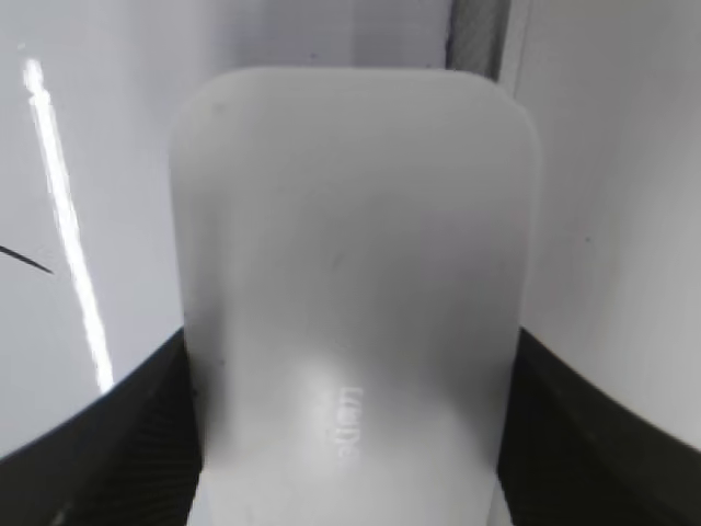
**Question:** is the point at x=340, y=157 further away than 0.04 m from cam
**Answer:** Yes.

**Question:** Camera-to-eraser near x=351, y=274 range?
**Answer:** 0.097 m.

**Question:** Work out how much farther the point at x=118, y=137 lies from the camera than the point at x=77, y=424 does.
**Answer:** 0.088 m.

